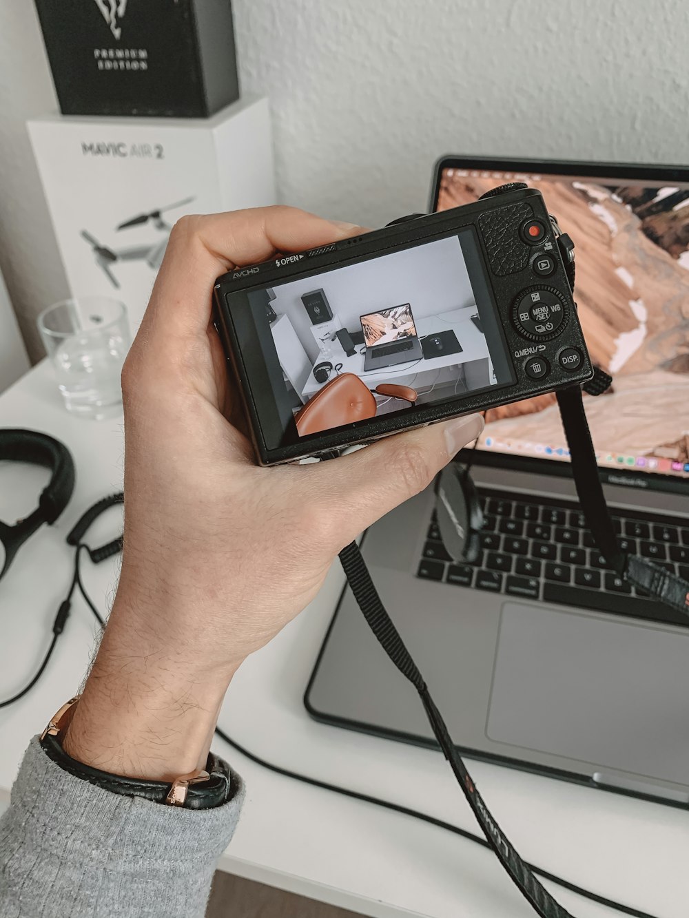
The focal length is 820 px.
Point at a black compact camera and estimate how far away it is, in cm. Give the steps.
Location: (402, 326)
Opposite edges: (234, 372), (570, 273)
Apparent span = √((570 - 234)² + (372 - 273)²) = 350 px
True span ≈ 10.4 cm
Distance = focal length × true span / apparent span = 820 × 10.4 / 350 = 24.4 cm
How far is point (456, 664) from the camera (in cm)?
27.9
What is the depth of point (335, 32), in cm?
33.8
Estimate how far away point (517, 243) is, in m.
0.24
